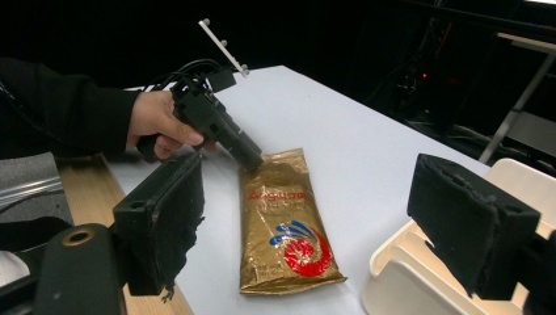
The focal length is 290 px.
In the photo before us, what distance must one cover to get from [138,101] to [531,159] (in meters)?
2.345

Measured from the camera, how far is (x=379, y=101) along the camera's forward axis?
1.774m

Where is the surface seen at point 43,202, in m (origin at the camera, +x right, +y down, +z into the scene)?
(-0.886, 0.173, 1.073)

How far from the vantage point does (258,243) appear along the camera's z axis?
0.271 m

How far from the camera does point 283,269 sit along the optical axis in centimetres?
25.3

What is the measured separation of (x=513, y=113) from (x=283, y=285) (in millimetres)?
1716

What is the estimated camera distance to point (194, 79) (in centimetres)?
32.6

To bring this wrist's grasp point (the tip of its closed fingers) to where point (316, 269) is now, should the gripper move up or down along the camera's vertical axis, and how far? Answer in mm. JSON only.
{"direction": "down", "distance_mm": 95}

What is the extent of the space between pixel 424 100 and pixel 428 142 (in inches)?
71.49

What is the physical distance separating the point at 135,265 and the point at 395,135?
0.532m

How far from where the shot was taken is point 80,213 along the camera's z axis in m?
0.322

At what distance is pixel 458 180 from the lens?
76 mm

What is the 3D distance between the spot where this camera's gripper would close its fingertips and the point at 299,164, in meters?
0.269

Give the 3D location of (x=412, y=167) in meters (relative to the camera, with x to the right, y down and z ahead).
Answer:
(0.213, 0.016, 0.448)

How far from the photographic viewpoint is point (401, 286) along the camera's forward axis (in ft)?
0.644

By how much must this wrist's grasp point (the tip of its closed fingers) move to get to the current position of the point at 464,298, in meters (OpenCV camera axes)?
(0.125, 0.094, 0.089)

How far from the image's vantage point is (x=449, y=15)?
111.9 centimetres

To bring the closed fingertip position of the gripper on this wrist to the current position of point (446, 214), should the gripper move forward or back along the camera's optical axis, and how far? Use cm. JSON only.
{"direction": "back", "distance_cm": 3.3}

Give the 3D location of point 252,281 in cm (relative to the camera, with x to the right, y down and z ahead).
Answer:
(-2.2, 10.7, 24.6)

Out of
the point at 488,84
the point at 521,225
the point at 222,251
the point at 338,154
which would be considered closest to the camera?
the point at 521,225

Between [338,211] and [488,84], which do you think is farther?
[488,84]

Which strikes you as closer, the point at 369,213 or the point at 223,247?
the point at 223,247

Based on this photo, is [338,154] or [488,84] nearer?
[338,154]

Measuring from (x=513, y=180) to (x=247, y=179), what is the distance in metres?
0.303

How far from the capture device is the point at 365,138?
50.7 cm

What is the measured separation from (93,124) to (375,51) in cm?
164.0

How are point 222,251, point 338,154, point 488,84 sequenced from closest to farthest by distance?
point 222,251 < point 338,154 < point 488,84
